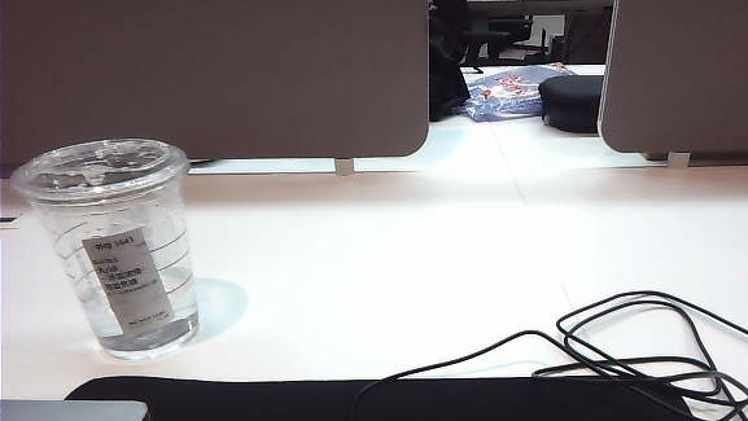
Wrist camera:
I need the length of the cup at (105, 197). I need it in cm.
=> 13.7 cm
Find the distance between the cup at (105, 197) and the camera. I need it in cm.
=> 32.9 cm
